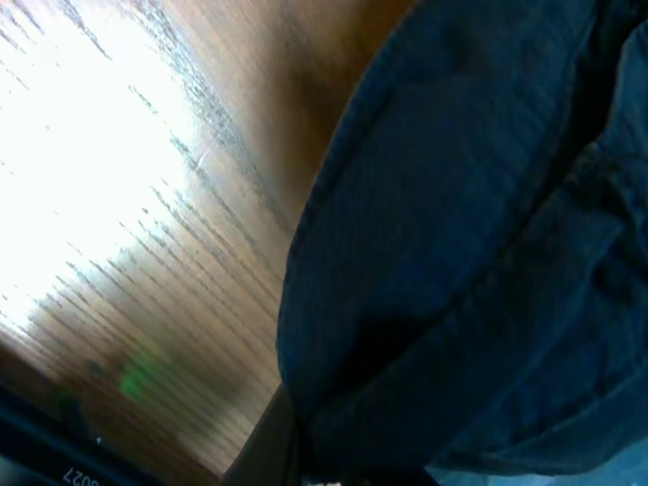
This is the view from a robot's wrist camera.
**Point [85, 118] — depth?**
13.4 centimeters

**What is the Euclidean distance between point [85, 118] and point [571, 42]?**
16.1 centimeters

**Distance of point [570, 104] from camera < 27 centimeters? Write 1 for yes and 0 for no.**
1

